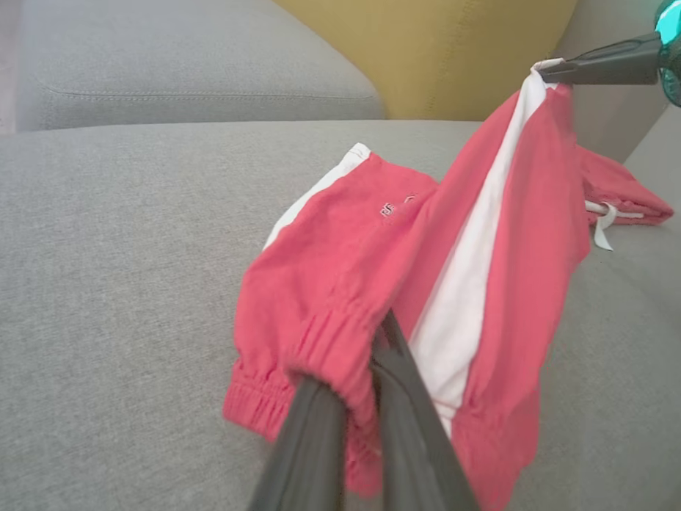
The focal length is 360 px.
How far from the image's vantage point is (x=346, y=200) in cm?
29.6

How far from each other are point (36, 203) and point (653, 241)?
2.002 feet

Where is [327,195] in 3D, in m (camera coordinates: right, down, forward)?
(-0.010, -0.047, 0.283)

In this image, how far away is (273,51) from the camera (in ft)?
2.07

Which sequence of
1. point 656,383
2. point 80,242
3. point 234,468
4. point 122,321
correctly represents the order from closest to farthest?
1. point 234,468
2. point 122,321
3. point 80,242
4. point 656,383

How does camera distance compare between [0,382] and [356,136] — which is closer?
[0,382]

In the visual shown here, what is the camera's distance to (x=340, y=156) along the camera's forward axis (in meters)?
0.37

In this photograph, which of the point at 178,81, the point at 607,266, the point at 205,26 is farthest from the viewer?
the point at 205,26

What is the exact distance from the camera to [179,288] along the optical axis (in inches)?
8.48

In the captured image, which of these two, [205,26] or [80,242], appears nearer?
[80,242]

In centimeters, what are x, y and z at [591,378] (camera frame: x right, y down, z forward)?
(18.3, 8.9, 24.5)

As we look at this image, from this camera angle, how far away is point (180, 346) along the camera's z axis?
0.624 ft

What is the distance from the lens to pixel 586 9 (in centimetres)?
67.8

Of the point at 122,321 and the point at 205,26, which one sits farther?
the point at 205,26

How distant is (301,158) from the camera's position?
1.153 ft

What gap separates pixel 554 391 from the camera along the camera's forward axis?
228 millimetres

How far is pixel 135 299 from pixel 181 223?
2.67 inches

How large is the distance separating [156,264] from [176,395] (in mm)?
87

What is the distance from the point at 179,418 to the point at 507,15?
740mm

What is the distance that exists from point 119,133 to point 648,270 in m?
0.55

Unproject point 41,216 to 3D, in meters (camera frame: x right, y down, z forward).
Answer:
(-0.193, -0.025, 0.236)

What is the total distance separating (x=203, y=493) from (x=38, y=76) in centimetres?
55.5

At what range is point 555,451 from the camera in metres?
0.20
